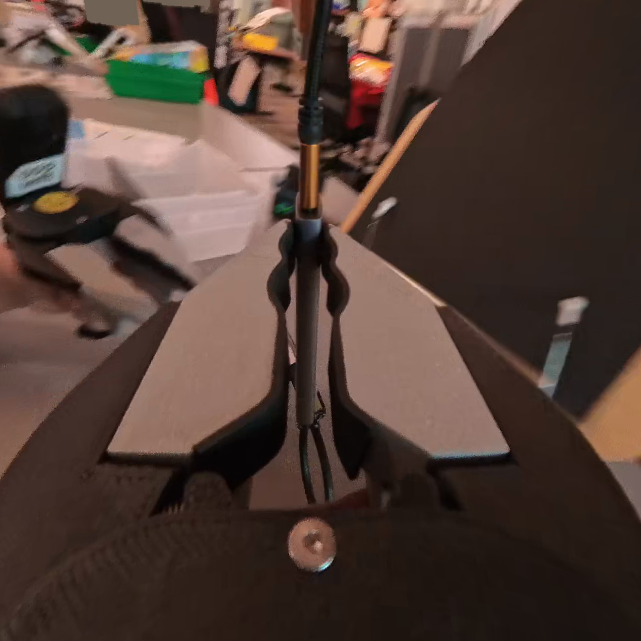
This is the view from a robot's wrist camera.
In the real scene, pixel <144, 48> and the slim grey hub @ <307, 346> are separated by 139.7 cm, point to point.
As far as I can tell, the gold-collared USB-C plug @ <309, 174> is 11.1 cm from the camera.
The depth at the slim grey hub @ <307, 346> is 16.1 cm.
From the lens, pixel <213, 60> is about 189.3 cm away.
